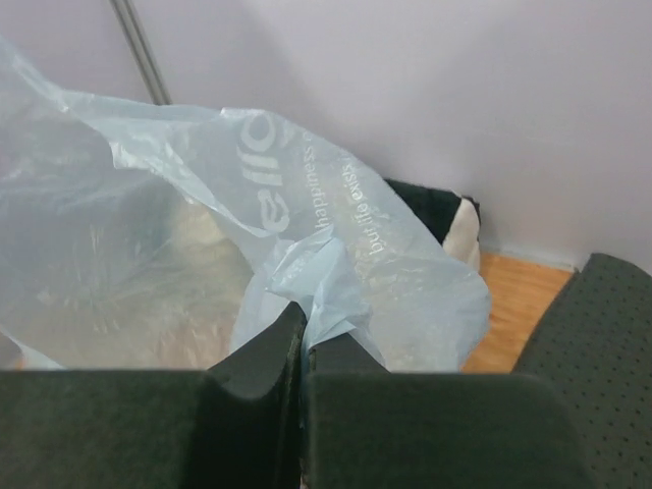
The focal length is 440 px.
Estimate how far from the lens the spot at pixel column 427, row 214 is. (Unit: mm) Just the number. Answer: 677
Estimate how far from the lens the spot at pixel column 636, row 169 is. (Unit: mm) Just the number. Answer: 634
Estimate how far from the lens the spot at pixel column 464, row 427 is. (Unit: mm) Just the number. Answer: 31
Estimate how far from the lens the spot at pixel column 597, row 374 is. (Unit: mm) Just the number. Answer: 598
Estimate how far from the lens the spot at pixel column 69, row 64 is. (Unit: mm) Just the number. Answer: 819
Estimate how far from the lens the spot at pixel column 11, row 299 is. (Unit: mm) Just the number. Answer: 255
